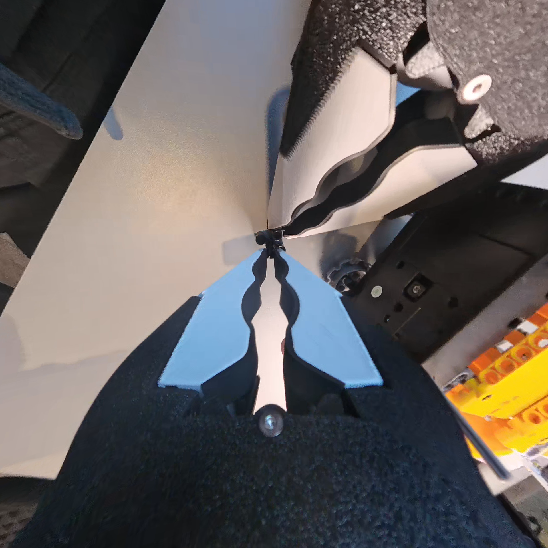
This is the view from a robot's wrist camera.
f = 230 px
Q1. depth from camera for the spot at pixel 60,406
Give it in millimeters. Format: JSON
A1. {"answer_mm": 200}

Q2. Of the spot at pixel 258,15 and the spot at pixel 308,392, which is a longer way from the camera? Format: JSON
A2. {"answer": "spot at pixel 258,15"}

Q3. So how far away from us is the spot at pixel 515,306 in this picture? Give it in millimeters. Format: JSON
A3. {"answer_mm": 88}

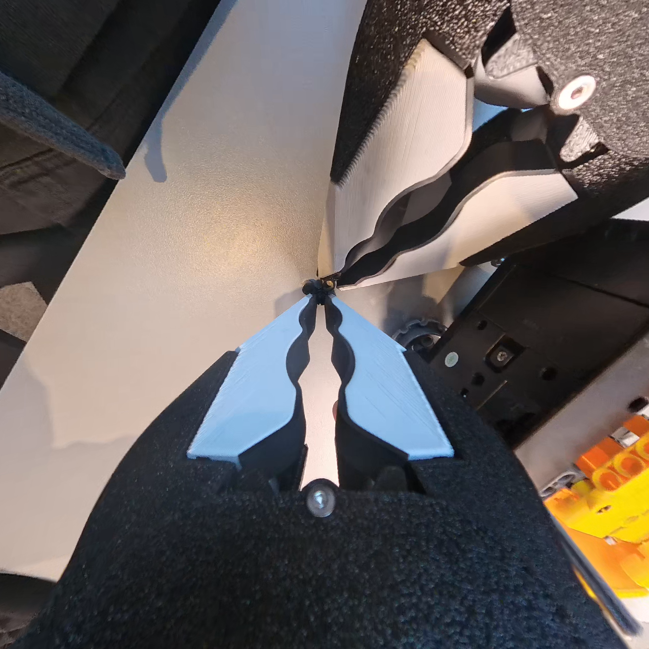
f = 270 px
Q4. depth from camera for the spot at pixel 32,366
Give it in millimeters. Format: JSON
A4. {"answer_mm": 164}

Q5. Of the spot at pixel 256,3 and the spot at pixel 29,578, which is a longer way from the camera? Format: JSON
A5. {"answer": "spot at pixel 29,578"}

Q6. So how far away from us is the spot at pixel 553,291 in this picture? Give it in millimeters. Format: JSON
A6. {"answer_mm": 97}

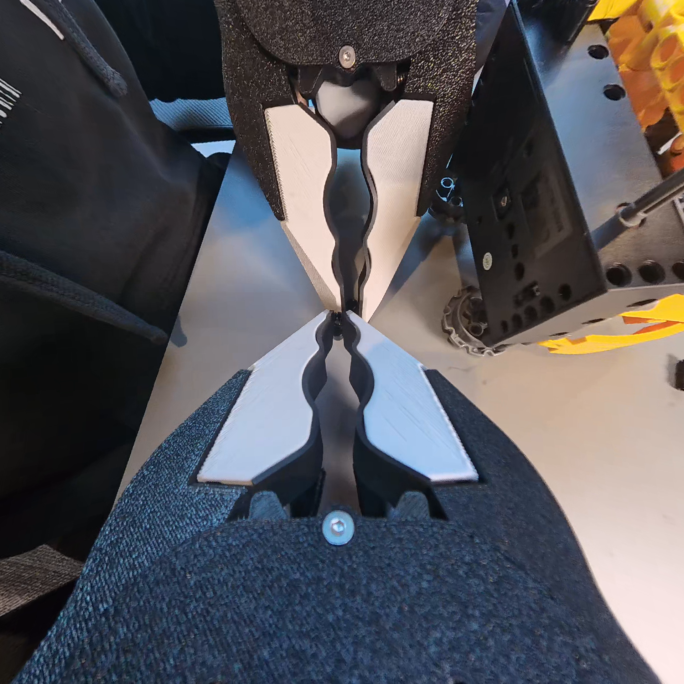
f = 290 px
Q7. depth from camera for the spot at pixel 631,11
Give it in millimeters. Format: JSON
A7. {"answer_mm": 88}

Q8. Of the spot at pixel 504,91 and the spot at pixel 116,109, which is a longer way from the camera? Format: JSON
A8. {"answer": "spot at pixel 116,109"}

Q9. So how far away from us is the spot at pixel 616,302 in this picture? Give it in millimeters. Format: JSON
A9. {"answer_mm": 79}

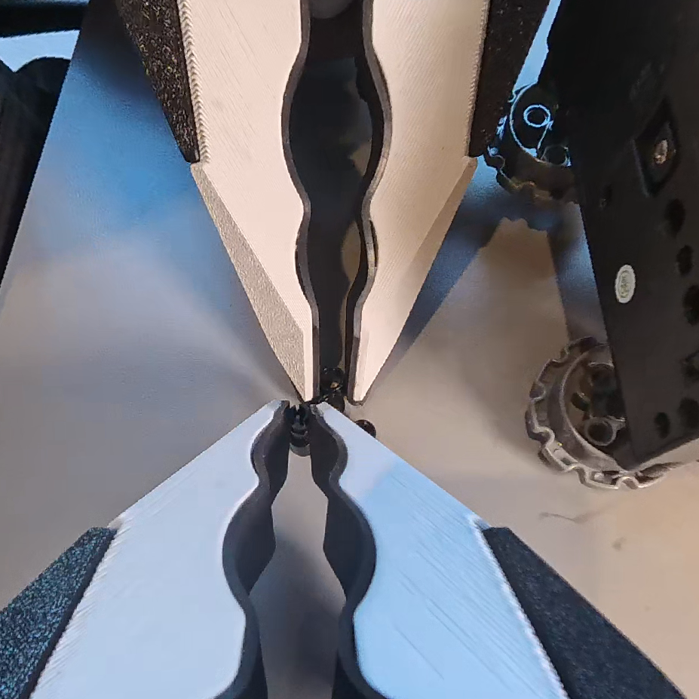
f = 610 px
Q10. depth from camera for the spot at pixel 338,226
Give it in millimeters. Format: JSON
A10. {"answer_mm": 202}

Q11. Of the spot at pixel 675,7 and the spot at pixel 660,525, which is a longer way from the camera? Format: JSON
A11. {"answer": "spot at pixel 660,525"}

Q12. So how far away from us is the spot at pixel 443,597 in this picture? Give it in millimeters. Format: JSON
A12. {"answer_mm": 79}

